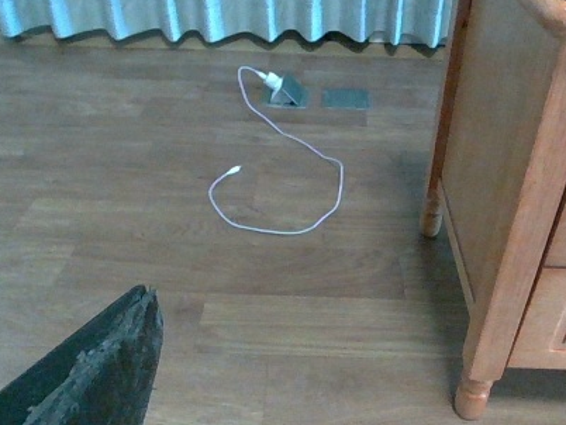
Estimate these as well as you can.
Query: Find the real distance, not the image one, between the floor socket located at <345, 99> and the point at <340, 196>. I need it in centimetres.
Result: about 46.2 centimetres
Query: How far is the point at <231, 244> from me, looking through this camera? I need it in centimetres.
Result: about 97.7 centimetres
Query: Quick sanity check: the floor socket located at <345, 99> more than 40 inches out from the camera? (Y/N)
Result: Y
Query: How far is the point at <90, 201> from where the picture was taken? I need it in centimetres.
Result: about 109.2 centimetres
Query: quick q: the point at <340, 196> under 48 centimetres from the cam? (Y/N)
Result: N
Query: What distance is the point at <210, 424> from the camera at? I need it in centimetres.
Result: about 69.6 centimetres
